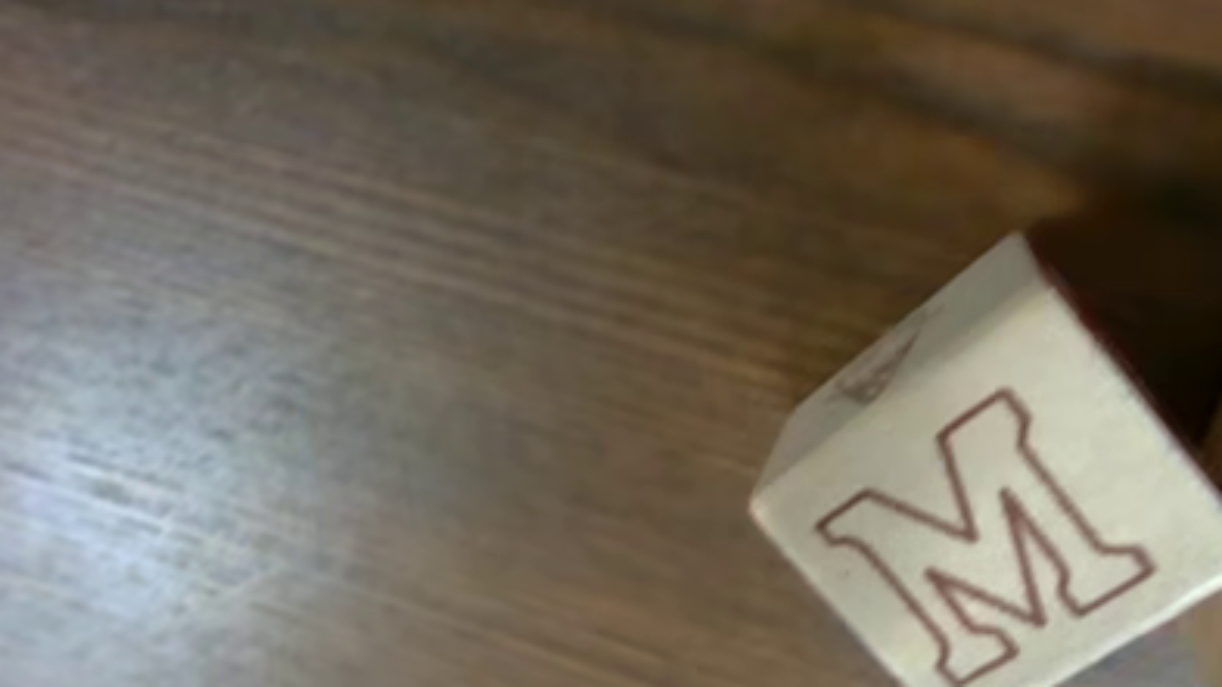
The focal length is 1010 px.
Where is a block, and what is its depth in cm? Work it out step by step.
Position in the image: (990, 508)
Edge pixels: (846, 621), (1139, 395)
Apparent size = √((1139 − 846)² + (621 − 395)²) = 370 px
Actual size ≈ 3.0 cm
Distance from the camera = focal length × actual size ÷ apparent size = 1010 × 3.0 ÷ 370 = 8.2 cm
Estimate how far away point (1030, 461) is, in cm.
7.9
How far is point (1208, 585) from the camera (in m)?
0.080
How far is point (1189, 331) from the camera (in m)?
0.101
